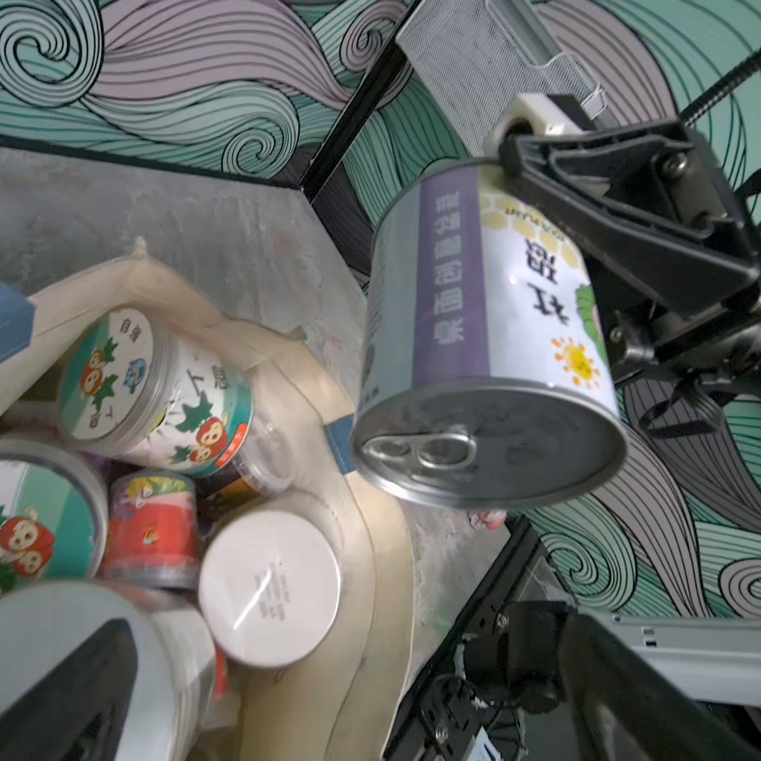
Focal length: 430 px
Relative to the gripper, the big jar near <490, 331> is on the right.
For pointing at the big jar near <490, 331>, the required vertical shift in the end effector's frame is up.
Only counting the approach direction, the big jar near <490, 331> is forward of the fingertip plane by 39 millimetres.
